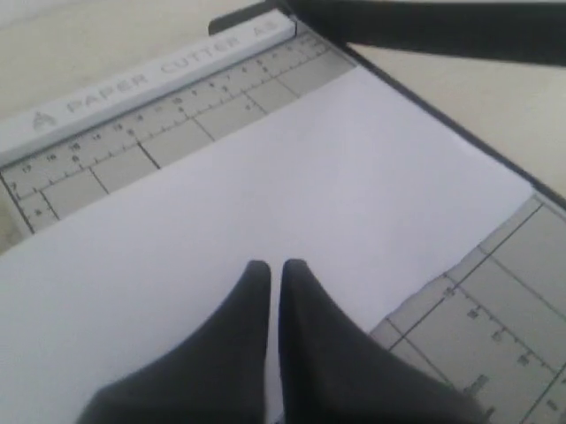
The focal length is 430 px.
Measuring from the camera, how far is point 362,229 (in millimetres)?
170

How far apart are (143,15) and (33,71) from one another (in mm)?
85

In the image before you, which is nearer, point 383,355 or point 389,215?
point 383,355

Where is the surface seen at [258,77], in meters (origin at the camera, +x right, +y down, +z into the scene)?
(-0.011, -0.058, 0.218)

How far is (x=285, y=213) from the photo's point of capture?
0.567 feet

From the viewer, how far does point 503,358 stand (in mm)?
144

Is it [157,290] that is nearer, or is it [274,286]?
[274,286]

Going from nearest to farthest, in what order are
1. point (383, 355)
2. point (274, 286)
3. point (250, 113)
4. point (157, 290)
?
point (383, 355) < point (274, 286) < point (157, 290) < point (250, 113)

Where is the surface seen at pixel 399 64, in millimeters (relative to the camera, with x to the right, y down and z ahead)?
(63, -68, 232)

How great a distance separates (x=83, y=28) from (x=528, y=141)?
0.946ft

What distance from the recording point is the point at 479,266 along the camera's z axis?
0.163 metres

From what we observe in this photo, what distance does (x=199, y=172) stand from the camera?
0.183 m

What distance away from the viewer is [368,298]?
0.504 feet

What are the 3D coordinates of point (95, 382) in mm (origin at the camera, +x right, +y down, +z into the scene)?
(-56, 57, 131)

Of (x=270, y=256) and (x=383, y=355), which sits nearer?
(x=383, y=355)

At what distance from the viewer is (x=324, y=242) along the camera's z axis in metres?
0.166

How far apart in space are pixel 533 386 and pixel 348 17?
0.181 meters

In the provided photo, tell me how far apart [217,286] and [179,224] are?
3.0 centimetres

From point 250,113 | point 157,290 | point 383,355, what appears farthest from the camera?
point 250,113

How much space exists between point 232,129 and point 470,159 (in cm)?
10.7

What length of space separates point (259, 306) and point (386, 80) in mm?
167

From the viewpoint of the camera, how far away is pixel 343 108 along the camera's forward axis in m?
0.209

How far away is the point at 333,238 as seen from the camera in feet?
0.547
